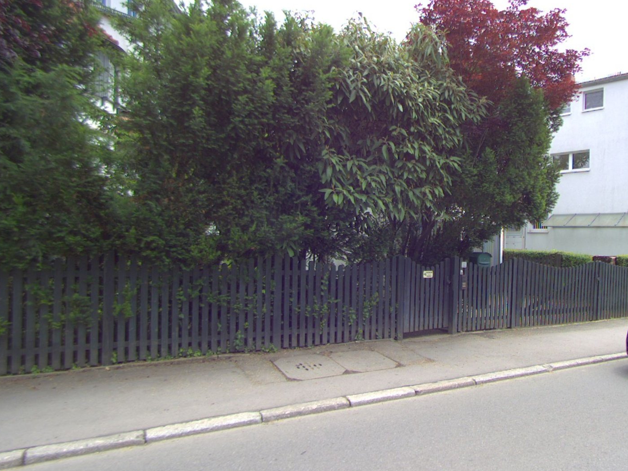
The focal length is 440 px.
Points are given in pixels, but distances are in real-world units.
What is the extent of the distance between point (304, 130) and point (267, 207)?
110cm

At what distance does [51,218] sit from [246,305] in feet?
7.99

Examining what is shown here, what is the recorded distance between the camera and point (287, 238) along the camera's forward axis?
20.0 feet

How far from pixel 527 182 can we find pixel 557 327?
2692 millimetres

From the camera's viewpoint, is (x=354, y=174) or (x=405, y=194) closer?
(x=354, y=174)

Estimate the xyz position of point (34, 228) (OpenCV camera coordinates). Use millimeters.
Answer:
(-3047, -65, 5213)

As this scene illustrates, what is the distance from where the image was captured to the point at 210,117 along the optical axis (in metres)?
5.30

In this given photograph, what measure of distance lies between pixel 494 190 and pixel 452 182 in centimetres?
75

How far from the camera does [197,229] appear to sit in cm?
569

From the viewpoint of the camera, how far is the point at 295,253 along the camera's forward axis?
6.85m

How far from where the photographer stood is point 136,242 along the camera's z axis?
559 centimetres

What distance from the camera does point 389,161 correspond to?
6415mm

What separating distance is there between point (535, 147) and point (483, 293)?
2.67m

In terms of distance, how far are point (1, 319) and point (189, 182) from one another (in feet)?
7.98

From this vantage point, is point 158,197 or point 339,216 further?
point 339,216

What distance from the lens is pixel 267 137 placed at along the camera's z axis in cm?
623

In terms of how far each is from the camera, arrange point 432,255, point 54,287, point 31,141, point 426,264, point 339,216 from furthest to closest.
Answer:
point 432,255 > point 426,264 > point 339,216 > point 54,287 > point 31,141

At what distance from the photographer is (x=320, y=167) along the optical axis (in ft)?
19.3

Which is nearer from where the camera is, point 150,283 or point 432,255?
point 150,283

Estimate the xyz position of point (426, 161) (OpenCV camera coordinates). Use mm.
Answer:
(1710, -1076, 6529)

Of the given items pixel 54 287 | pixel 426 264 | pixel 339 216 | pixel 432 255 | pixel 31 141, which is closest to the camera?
pixel 31 141

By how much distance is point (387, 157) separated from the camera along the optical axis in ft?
21.3

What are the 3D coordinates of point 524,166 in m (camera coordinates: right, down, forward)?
(3.96, -1.26, 7.93)
